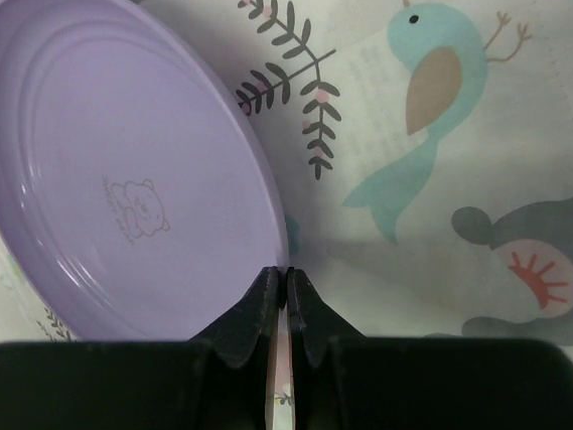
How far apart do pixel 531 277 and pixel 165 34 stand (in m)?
0.150

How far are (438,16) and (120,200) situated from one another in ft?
0.555

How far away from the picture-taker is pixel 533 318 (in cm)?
13.6

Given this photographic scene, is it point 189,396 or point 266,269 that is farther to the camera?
point 266,269

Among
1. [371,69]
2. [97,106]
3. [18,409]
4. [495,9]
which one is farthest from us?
[97,106]

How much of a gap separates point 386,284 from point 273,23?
107 mm

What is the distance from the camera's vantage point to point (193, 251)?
0.643 ft

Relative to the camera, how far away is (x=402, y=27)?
0.418ft

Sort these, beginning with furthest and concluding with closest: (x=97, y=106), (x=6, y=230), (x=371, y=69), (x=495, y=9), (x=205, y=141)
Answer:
1. (x=6, y=230)
2. (x=97, y=106)
3. (x=205, y=141)
4. (x=371, y=69)
5. (x=495, y=9)

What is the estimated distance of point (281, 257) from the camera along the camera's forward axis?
146mm

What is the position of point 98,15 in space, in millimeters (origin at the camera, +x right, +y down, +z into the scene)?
(-77, -81, 161)

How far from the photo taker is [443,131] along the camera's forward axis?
0.430 ft

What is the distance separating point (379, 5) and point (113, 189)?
156mm

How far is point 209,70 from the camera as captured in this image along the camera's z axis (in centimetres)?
14.2

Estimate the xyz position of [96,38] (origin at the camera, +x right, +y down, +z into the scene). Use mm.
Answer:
(-82, -76, 170)

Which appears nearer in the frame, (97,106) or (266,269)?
(266,269)

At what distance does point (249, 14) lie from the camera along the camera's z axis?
0.148 m

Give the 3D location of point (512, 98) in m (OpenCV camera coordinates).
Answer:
(0.068, -0.035, 0.120)

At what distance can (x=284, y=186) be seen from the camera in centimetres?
16.4

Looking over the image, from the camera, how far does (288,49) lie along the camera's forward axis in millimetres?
146

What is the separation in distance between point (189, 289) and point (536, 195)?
6.30 inches

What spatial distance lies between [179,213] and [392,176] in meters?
0.103

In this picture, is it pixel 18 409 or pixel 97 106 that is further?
pixel 97 106
